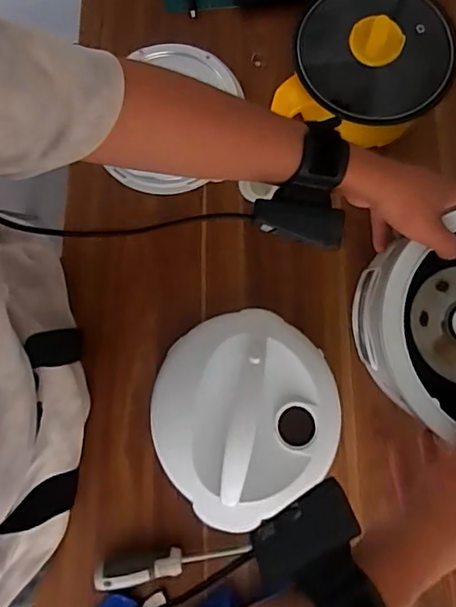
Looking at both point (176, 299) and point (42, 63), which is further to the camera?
point (176, 299)

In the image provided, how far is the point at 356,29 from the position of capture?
49.0cm

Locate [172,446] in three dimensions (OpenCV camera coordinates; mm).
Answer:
(-58, 140, 631)

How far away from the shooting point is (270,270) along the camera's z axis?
2.083 ft

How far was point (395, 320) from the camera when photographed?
468mm

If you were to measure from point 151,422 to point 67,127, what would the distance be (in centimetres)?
40.7

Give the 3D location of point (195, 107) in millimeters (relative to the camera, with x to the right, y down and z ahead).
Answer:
(-23, -139, 351)

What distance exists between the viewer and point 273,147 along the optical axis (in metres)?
0.372

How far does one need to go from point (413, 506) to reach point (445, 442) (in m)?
0.061

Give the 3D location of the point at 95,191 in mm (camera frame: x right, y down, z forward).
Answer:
(-170, -148, 674)

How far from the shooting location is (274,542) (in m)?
0.405

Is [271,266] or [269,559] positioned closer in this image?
[269,559]

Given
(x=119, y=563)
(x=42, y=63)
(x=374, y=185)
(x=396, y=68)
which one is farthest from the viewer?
(x=119, y=563)

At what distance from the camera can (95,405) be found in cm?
67.3

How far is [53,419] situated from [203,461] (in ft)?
0.532

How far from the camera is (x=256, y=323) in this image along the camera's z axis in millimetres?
622

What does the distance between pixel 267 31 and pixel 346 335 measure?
41.0 centimetres

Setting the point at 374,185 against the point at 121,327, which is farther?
the point at 121,327

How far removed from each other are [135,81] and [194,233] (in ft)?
1.002

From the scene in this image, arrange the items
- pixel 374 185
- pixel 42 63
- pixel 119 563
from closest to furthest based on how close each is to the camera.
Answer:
pixel 42 63
pixel 374 185
pixel 119 563

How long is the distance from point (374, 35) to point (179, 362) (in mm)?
411

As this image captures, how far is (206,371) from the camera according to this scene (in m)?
0.619

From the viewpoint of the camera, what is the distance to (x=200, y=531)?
0.641 meters
